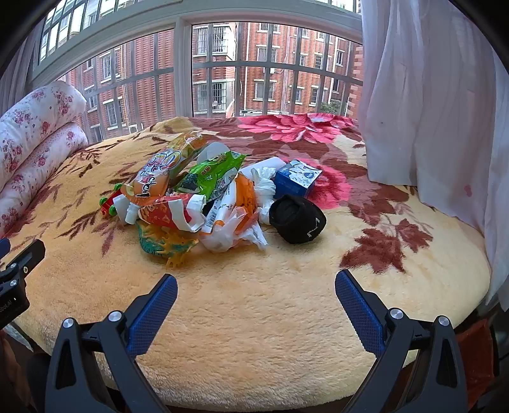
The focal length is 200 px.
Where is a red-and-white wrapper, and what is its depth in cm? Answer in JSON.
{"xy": [169, 213], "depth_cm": 18.5}
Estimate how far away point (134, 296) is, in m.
0.15
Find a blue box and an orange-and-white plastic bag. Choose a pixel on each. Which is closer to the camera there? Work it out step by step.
Blue box: pixel (296, 178), depth ≈ 27.6 cm
Orange-and-white plastic bag: pixel (236, 218), depth ≈ 20.8 cm
Comparison: 20.8 < 27.6
Closer to the camera: orange-and-white plastic bag
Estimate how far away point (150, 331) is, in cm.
7.0
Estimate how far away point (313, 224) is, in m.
0.22
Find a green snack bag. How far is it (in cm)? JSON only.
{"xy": [213, 171], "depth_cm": 26.1}
